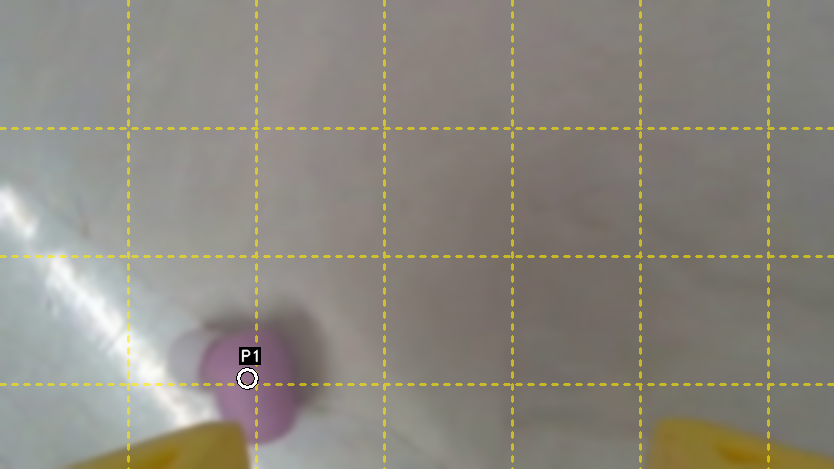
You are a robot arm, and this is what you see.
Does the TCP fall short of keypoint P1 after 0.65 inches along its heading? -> yes
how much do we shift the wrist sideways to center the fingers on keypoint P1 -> left by 1.5 inches
